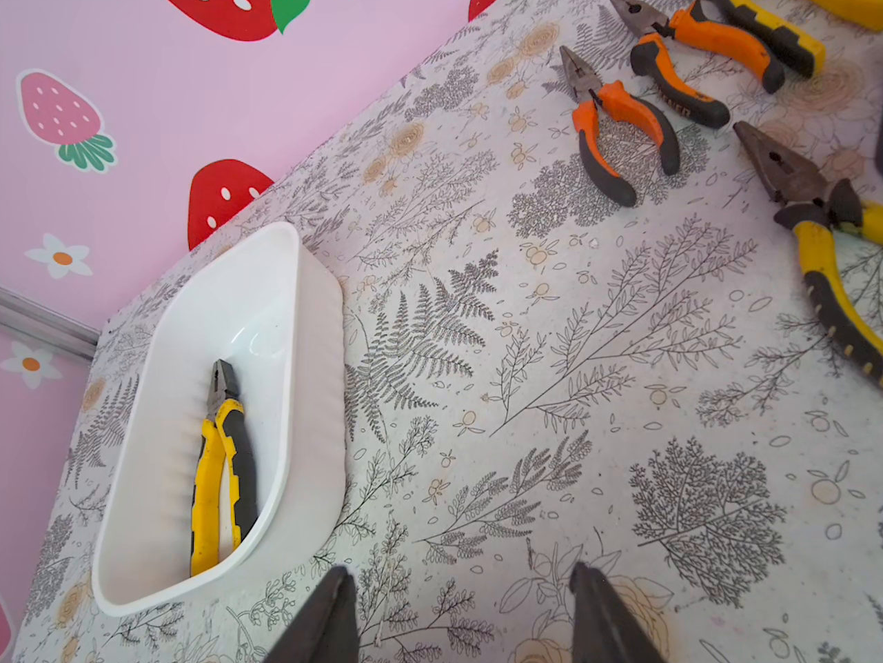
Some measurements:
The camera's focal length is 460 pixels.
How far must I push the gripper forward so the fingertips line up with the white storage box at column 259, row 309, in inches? 12 in along the approach axis.
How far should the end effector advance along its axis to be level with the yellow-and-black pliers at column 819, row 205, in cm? The yellow-and-black pliers at column 819, row 205: 15 cm.
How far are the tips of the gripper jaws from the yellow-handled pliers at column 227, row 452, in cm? It's 30 cm.
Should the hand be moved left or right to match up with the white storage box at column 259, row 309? That's left.
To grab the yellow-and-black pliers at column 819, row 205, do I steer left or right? Right!
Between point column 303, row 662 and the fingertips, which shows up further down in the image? Point column 303, row 662 is further down in the image.
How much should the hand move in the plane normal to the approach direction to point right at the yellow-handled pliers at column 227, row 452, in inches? Shift 7 in left and 6 in down.
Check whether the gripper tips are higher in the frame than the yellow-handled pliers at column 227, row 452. No.
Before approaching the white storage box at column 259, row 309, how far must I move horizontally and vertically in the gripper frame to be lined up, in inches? You'd move 8 in left and 4 in down.
